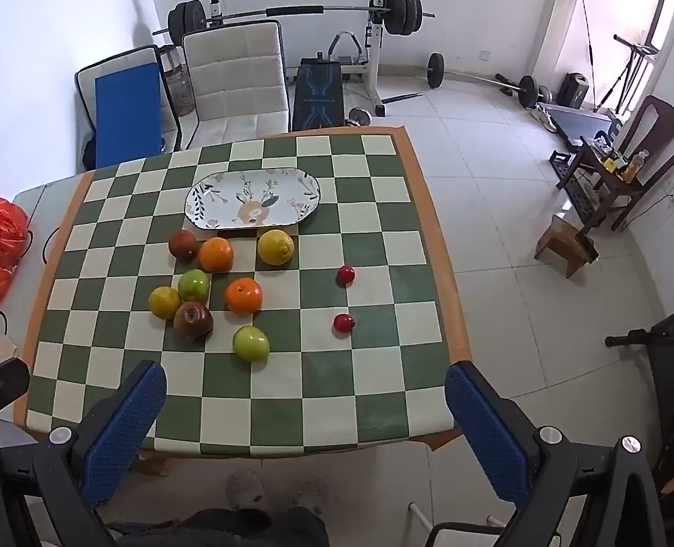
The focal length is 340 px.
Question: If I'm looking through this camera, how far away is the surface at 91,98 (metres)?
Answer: 1.004 meters.

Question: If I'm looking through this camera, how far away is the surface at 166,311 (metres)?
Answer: 0.527 meters.

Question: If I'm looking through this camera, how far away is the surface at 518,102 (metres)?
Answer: 2.242 meters.

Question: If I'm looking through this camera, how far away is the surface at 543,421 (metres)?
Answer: 1.125 meters.

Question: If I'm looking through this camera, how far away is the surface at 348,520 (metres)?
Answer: 0.971 meters.

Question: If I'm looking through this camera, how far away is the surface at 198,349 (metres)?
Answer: 0.516 meters.

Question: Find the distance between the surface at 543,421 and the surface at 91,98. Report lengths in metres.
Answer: 2.372 meters.

